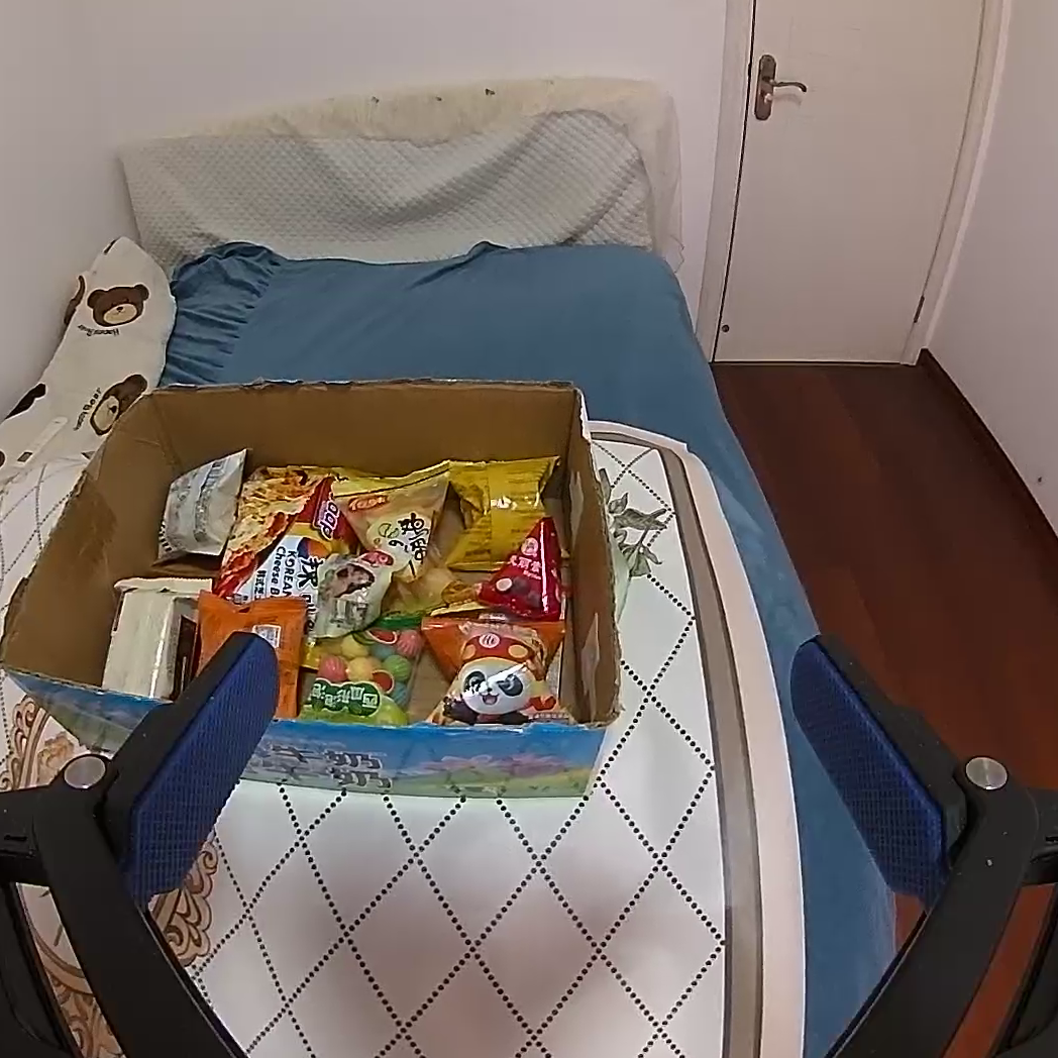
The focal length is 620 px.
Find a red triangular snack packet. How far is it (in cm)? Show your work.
Pixel: (523, 587)
Edge pixels: (511, 556), (562, 600)
Size in the image = √((562 − 511)² + (600 − 556)²) = 67 px
Real size ≈ 4.2 cm
Depth = focal length × real size / size in the image = 620 × 4.2 / 67 = 38.9 cm
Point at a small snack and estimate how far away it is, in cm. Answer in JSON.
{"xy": [197, 519], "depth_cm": 39.9}
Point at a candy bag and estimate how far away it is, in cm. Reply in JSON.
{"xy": [394, 514], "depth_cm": 41.0}
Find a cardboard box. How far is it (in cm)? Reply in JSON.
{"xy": [394, 427], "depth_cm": 44.0}
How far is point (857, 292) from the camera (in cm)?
184.7
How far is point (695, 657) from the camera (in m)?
0.369
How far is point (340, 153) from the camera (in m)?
1.434
